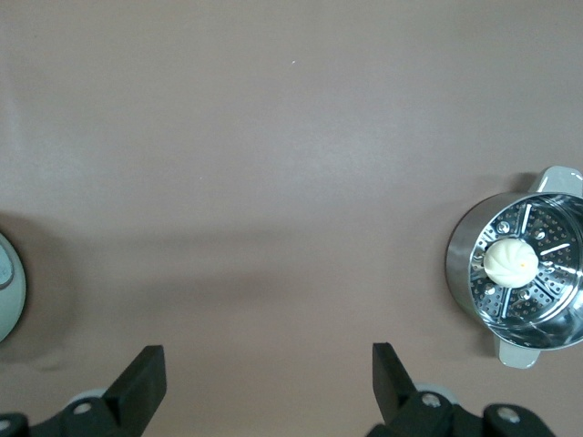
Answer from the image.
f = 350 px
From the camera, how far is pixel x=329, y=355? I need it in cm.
60.7 centimetres.
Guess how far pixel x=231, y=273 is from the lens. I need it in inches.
23.2 inches.
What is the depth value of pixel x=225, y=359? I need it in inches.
23.9 inches.
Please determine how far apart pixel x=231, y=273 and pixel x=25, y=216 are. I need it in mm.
352 millimetres.
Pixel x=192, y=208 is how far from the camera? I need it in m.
0.578 metres.
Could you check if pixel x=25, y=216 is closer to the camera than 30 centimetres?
Nope.
